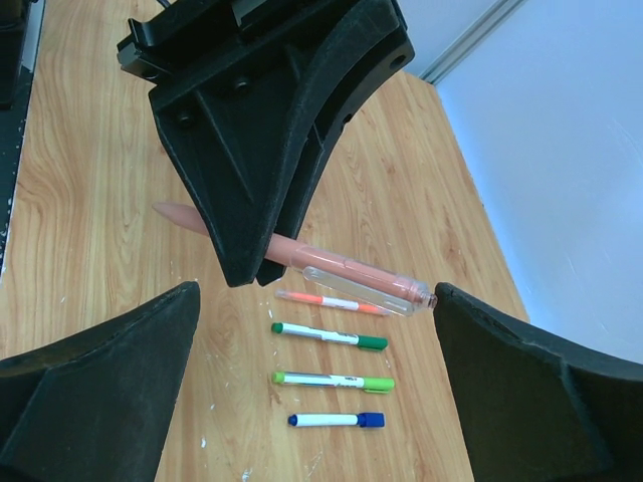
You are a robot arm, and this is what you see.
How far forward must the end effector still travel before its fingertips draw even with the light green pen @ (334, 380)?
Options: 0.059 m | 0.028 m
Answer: 0.059 m
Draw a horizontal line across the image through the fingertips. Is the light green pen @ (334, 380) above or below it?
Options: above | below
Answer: below
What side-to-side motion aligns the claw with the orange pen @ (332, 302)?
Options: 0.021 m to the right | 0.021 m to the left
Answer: 0.021 m to the right
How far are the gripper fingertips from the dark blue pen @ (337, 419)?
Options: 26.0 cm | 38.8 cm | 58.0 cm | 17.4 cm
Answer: 26.0 cm
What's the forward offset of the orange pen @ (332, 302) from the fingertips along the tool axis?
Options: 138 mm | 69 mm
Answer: 138 mm
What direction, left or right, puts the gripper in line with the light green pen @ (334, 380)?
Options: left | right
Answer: right
